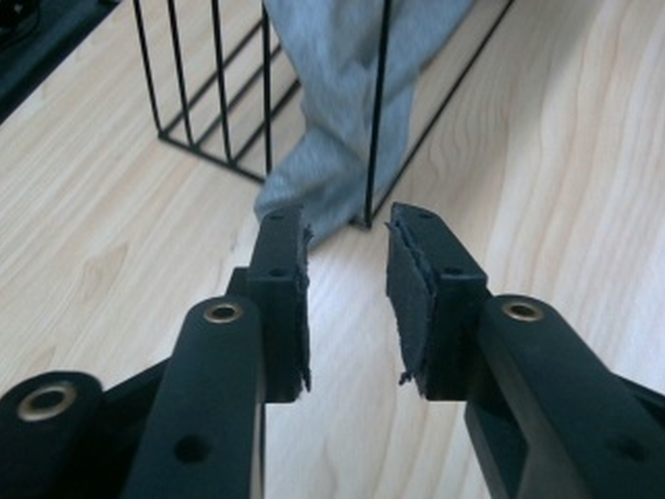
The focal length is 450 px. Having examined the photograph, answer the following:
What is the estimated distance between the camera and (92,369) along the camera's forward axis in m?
0.23

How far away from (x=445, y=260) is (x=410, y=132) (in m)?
0.18

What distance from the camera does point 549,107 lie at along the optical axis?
0.24 m

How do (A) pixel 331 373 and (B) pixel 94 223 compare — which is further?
(B) pixel 94 223

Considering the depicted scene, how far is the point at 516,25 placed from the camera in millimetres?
275

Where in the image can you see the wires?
(219, 94)

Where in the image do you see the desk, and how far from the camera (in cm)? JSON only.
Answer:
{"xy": [603, 154], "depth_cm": 22.4}

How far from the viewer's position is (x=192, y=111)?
0.30 metres

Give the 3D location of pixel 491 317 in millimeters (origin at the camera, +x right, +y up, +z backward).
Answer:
(26, -11, -75)

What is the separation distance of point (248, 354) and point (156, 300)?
0.624ft

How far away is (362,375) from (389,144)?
11.5 centimetres

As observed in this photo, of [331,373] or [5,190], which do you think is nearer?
[331,373]

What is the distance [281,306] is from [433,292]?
0.03 metres

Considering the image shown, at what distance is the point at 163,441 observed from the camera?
52 mm

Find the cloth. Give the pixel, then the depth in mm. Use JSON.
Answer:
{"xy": [333, 154], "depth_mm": 209}

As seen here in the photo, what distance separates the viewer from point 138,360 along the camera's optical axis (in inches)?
8.76

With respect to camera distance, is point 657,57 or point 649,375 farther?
point 657,57

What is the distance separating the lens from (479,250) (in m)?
0.21

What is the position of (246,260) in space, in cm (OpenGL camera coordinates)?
(-4.6, -0.6, -23.7)

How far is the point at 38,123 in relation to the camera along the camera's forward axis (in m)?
0.33
